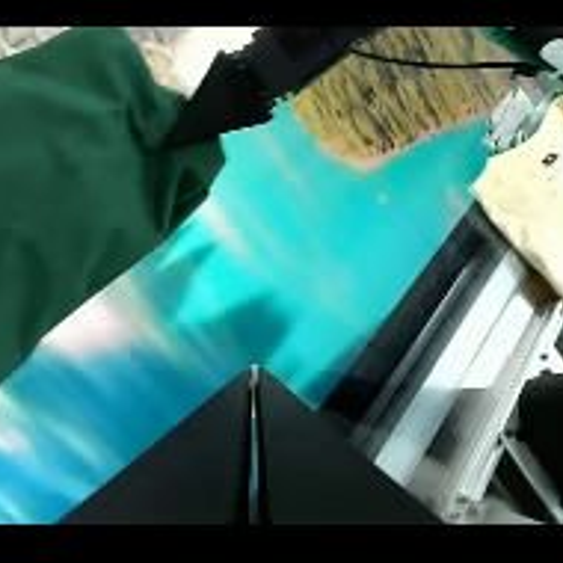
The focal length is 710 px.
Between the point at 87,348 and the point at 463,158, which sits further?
the point at 463,158

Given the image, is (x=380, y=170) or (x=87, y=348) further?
(x=380, y=170)

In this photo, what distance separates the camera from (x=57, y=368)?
513 millimetres

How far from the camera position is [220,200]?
0.653 meters

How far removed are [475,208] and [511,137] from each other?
115 mm

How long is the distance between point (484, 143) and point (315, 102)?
0.286 metres

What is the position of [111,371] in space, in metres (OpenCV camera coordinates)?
(-0.130, 0.069, 0.539)

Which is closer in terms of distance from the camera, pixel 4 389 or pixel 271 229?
pixel 4 389

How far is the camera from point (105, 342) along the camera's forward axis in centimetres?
54.3

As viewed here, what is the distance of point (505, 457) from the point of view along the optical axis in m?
0.766

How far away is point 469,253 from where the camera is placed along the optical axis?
865mm

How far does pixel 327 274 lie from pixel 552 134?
376 millimetres

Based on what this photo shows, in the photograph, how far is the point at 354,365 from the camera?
702mm

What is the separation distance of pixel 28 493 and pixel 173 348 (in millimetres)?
160

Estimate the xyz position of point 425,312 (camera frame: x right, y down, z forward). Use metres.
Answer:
(0.157, 0.034, 0.790)

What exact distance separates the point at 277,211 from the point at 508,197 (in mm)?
337

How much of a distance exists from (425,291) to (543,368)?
0.174m

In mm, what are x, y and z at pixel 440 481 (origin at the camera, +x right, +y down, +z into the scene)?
(156, 198, 709)

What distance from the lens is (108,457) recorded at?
0.518 metres

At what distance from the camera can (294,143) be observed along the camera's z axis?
731 millimetres

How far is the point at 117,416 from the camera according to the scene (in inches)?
20.94
